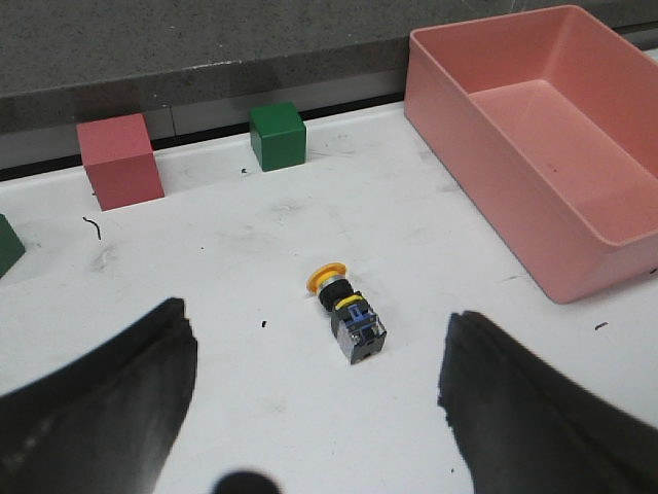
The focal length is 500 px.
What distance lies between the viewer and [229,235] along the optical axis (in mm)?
475

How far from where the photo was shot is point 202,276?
0.442m

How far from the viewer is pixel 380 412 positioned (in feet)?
1.226

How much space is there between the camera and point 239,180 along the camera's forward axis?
0.523 m

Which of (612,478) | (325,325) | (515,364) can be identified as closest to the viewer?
(612,478)

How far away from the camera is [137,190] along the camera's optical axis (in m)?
0.479

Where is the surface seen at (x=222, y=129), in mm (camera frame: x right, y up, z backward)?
(-119, 105, -561)

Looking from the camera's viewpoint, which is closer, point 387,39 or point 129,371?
point 129,371

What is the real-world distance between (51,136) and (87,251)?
0.127 meters

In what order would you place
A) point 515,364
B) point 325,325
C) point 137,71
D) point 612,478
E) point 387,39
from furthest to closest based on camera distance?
point 387,39 > point 137,71 > point 325,325 > point 515,364 > point 612,478

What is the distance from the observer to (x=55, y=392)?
72 mm

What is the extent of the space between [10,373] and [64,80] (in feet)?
0.823

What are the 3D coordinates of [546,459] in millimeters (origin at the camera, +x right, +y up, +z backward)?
(32, -35, -75)

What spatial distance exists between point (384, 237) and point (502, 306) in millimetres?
123

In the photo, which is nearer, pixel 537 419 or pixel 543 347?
pixel 537 419

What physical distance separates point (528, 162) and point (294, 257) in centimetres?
21.8

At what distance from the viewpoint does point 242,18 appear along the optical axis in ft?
1.808

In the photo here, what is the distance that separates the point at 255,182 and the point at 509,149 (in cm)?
24.8

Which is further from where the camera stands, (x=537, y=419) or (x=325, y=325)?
(x=325, y=325)

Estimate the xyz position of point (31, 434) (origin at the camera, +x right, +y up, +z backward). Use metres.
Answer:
(-0.037, -0.026, -0.063)

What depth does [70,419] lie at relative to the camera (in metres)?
0.068

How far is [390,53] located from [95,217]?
352 mm

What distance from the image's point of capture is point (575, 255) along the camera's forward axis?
40.4cm
